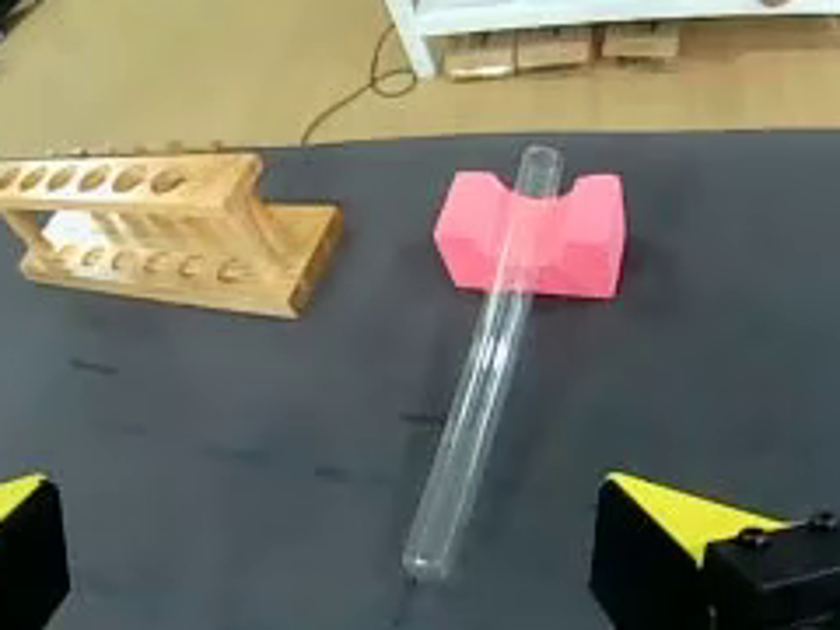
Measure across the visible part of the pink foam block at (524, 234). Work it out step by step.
Physical size: about 8.5 cm
Edges: (435, 232), (624, 237)
Apparent size = sqrt((624 - 435)^2 + (237 - 232)^2) = 189 px
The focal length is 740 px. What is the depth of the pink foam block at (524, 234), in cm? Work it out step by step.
Depth = focal length * physical size / apparent size = 740 * 8.5 / 189 = 33.3 cm
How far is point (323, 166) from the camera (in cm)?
46.7
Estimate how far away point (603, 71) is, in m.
1.610
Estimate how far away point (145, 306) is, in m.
0.438
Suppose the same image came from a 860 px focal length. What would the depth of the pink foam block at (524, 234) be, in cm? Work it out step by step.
Depth = focal length * physical size / apparent size = 860 * 8.5 / 189 = 38.7 cm
